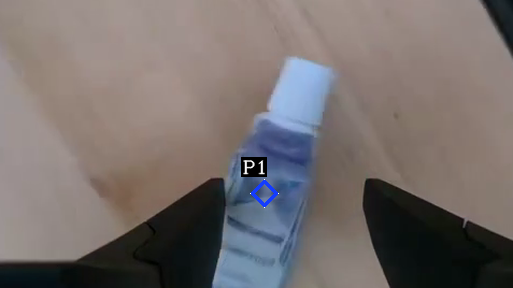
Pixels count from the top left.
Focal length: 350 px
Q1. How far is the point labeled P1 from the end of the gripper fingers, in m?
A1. 0.010

